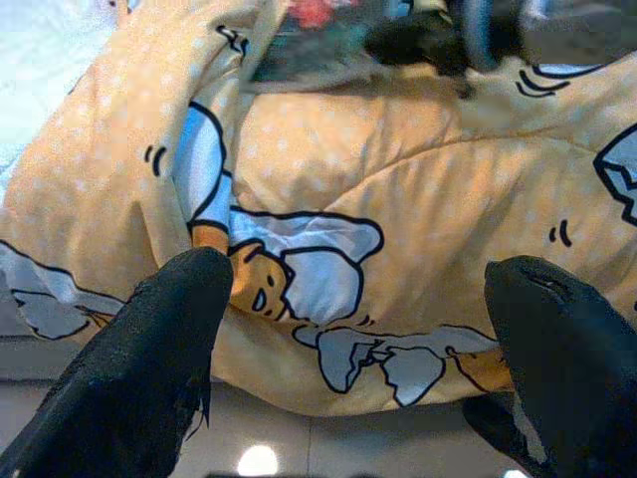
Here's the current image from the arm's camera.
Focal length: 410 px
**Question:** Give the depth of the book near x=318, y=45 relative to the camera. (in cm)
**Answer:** Approximately 41.2 centimetres

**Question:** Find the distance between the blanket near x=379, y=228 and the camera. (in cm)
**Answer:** Approximately 37.5 centimetres

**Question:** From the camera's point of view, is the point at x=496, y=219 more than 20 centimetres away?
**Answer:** Yes

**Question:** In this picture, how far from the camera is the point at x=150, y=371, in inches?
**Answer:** Approximately 2.5 inches

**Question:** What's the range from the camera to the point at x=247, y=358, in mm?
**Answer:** Approximately 476 millimetres

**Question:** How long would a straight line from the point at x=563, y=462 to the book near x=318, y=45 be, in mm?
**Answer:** Approximately 418 millimetres

